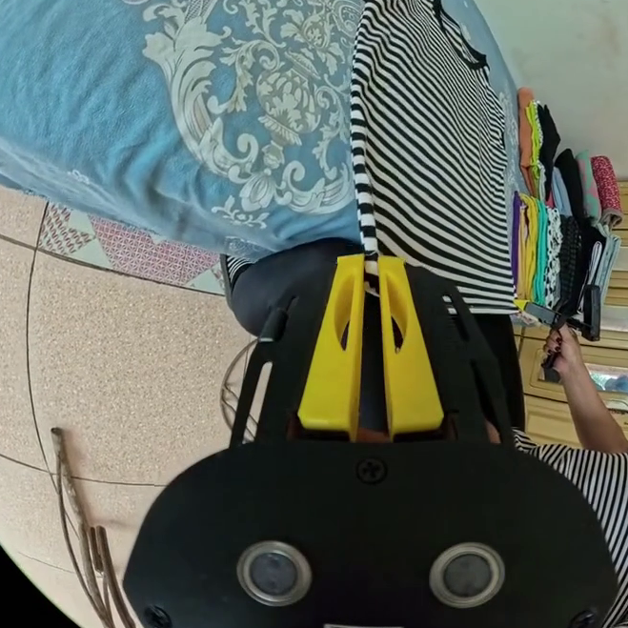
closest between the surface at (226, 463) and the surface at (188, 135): the surface at (226, 463)
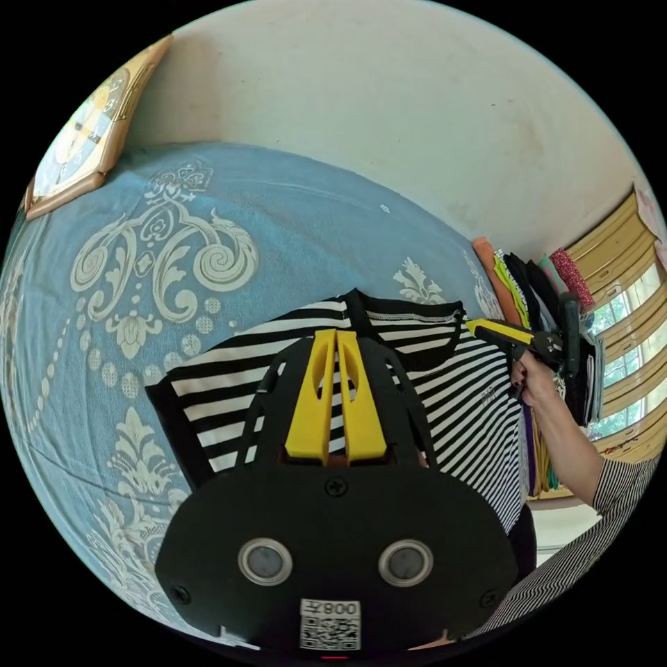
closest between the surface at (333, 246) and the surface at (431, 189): the surface at (333, 246)
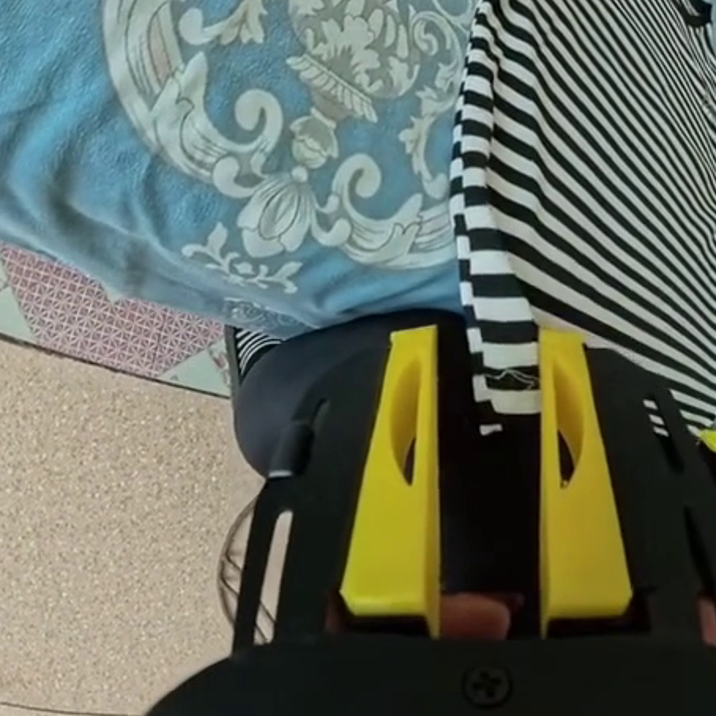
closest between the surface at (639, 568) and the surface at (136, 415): the surface at (639, 568)
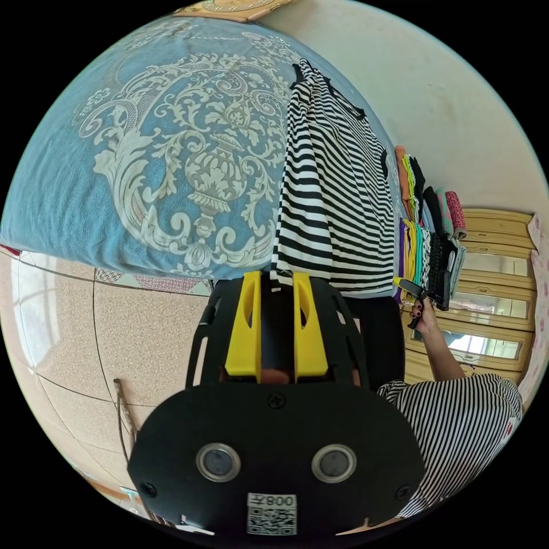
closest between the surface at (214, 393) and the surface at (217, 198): the surface at (214, 393)
